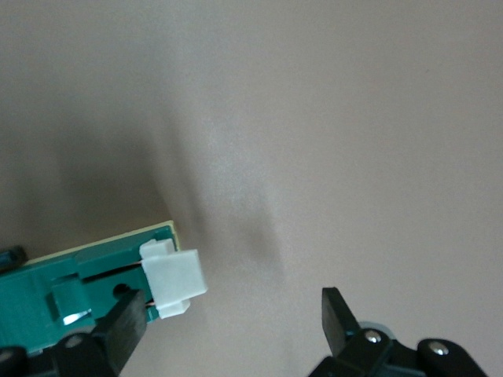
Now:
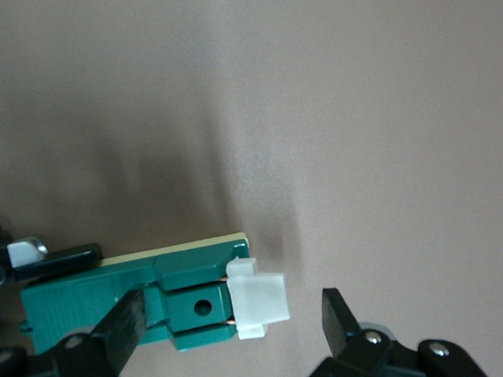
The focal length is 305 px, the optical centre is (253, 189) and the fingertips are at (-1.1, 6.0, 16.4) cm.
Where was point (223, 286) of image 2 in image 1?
[140, 268]
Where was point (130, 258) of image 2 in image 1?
[53, 256]
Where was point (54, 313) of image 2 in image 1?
out of view
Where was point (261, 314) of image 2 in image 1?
[178, 291]
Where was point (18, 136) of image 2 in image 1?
out of view
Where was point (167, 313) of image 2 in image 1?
[87, 301]
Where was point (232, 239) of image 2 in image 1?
[157, 226]
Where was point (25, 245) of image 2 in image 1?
out of view
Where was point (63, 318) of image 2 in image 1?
out of view
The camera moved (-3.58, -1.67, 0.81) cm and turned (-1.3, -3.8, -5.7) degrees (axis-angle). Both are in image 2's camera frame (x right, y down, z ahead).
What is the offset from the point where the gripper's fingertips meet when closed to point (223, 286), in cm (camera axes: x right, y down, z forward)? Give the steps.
Match in image 1: (140, 268)
Lens distortion: small
With the camera's turn undone = (140, 268) rotated by (1.3, 3.8, 5.7) degrees = (156, 249)
Disparity in x = 156 - 223 = -67 px
Pixels from centre = 156 - 253 = -97 px
Depth = (focal length · move right - pixels from centre · move ahead) / disparity = (305 · (-3.58) - (-97) · 0.81) / (-67) = (-1091.9 - (-78.57)) / (-67) = -1013.33 / (-67) = 15.1 cm
Right of the camera = (x - centre x) · depth / focal length = (223 - 253) · 15.1 / 305 = -1.5 cm
Down from the camera = (y - centre y) · depth / focal length = (286 - 189) · 15.1 / 305 = 4.8 cm
Offset = (right, down, depth) - fingertips = (-1.5, 4.8, 15.1) - (-1.1, 6.0, 16.4) = (-0.4, -1.2, -1.3) cm
Between the fingers? maybe
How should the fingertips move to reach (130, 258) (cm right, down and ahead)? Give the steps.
Match in image 1: (53, 256)
Lens distortion: small
With the camera's turn undone = (53, 256) rotated by (1.3, 3.8, 5.7) degrees = (76, 228)
Disparity in x = 76 - 130 = -54 px
Pixels from centre = 76 - 253 = -177 px
Depth = (focal length · move right - pixels from centre · move ahead) / disparity = (305 · (-3.58) - (-177) · 0.81) / (-54) = (-1091.9 - (-143.37)) / (-54) = -948.53 / (-54) = 17.6 cm
Right of the camera = (x - centre x) · depth / focal length = (130 - 253) · 17.6 / 305 = -7.1 cm
Down from the camera = (y - centre y) · depth / focal length = (258 - 189) · 17.6 / 305 = 4.0 cm
Offset = (right, down, depth) - fingertips = (-7.1, 4.0, 17.6) - (-1.1, 6.0, 16.4) = (-6.0, -2.0, 1.2) cm
Between the fingers? no
